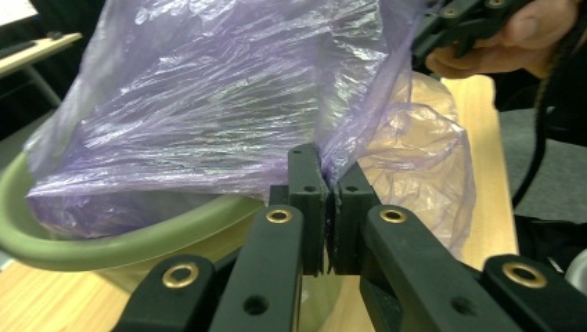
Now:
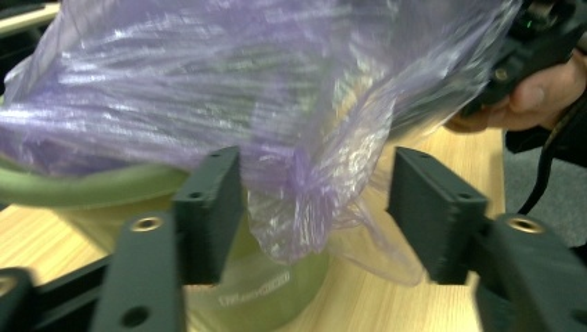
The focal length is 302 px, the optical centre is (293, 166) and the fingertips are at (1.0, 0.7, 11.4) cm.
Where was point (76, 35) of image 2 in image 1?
[91, 99]
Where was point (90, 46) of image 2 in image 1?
[103, 108]
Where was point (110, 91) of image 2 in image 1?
[130, 144]
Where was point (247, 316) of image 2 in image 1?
out of view
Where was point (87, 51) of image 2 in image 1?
[102, 114]
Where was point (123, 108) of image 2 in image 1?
[145, 155]
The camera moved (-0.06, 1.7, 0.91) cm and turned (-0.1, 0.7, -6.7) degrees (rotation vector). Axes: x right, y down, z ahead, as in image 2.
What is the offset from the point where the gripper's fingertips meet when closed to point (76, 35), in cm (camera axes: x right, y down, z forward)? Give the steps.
Same point in image 1: (91, 99)
Lens distortion: small
Corrected for the turn = (91, 99) rotated by (0.1, -0.7, 6.7) degrees = (95, 74)
Disparity in y = 74 − 35 = 39 px
Pixels from centre = 74 − 166 = -92 px
Depth = (focal length × move down − pixels from centre × move ahead) ÷ disparity = (302 × 1.7 − (-92) × 0.91) ÷ 39 = (513.4 − (-83.72)) ÷ 39 = 597.12 ÷ 39 = 15.3 cm
Right of the camera = (x − centre x) × depth ÷ focal length = (76 − 293) × 15.3 ÷ 302 = -11.0 cm
Down from the camera = (y − centre y) × depth ÷ focal length = (35 − 166) × 15.3 ÷ 302 = -6.6 cm
From the fingertips = (right, down, depth) − fingertips = (-11.0, -6.6, 15.3) − (1.0, 0.7, 11.4) = (-12.0, -7.3, 3.9) cm
Is that point where the fingertips would close? no
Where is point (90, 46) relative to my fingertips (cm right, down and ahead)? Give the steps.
Same point in image 1: (103, 108)
Lens distortion: small
Corrected for the turn = (103, 108) rotated by (0.1, -0.7, 6.7) degrees = (106, 85)
Disparity in y = 85 − 46 = 39 px
Pixels from centre = 85 − 166 = -81 px
Depth = (focal length × move down − pixels from centre × move ahead) ÷ disparity = (302 × 1.7 − (-81) × 0.91) ÷ 39 = (513.4 − (-73.71)) ÷ 39 = 587.11 ÷ 39 = 15.1 cm
Right of the camera ≈ -10.3 cm
Down from the camera ≈ -6.1 cm
From the fingertips = (right, down, depth) − fingertips = (-10.3, -6.1, 15.1) − (1.0, 0.7, 11.4) = (-11.3, -6.8, 3.7) cm
Is that point where the fingertips would close? no
